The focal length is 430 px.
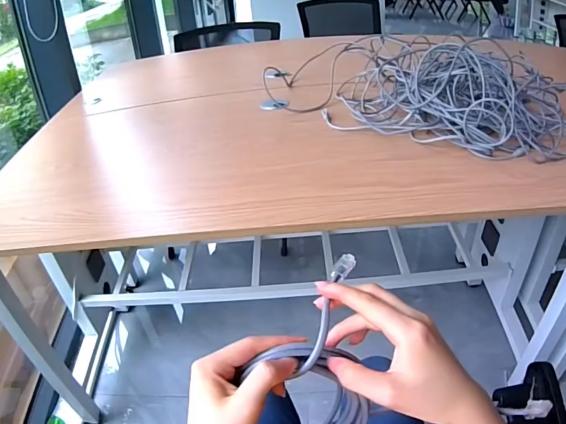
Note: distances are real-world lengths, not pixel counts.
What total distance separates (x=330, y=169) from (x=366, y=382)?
0.521m

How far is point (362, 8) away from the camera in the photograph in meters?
2.265

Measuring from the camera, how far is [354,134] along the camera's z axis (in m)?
0.850

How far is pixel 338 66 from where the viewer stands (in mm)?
1034

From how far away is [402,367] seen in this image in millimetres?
264

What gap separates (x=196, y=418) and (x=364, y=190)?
0.487m

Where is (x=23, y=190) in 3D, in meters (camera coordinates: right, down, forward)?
(-0.555, -0.054, 0.799)

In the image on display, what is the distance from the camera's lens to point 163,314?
5.467 ft

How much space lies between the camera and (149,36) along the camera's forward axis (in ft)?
7.838

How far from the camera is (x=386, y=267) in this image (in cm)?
186.3

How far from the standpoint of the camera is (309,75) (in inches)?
44.80

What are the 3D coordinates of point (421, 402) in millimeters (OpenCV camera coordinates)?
(93, 127, 257)

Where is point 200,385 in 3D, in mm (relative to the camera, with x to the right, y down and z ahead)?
(-59, 122, 282)

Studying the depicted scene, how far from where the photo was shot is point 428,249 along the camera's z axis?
199.3cm

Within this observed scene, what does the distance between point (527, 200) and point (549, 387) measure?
1.017 feet
